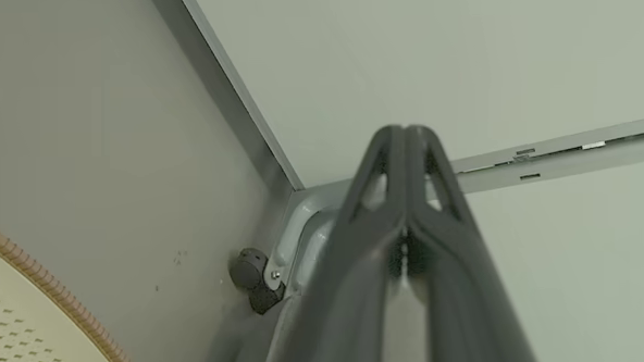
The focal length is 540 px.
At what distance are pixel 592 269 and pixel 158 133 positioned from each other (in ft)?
2.678

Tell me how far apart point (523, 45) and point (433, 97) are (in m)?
0.160

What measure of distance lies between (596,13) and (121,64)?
0.656m

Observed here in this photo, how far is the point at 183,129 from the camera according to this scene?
0.837 meters

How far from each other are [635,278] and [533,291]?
19.7cm

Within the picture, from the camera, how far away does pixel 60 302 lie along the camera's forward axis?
1.470 ft

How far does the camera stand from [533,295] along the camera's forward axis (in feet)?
3.531

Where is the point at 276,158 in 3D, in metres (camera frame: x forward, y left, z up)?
(0.959, 0.076, 0.042)

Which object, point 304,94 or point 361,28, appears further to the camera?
point 304,94

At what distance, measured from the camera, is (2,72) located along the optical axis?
59.3 centimetres

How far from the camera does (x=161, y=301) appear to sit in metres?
0.747

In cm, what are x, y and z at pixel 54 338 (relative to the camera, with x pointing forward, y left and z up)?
(47.4, 21.4, -12.6)

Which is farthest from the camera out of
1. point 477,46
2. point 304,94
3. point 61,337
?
point 304,94

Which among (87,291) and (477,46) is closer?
(87,291)

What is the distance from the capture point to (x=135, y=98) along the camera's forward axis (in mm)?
760

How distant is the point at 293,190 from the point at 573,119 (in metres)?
0.557

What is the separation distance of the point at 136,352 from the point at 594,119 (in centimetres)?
71.6

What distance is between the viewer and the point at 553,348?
1.179 metres

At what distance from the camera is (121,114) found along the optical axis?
2.411 feet

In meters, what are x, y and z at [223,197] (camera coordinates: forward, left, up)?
(0.900, 0.155, -0.024)

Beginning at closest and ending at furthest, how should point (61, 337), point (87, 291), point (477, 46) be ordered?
point (61, 337) → point (87, 291) → point (477, 46)

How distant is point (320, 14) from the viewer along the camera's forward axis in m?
0.760

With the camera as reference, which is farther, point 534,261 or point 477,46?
point 534,261
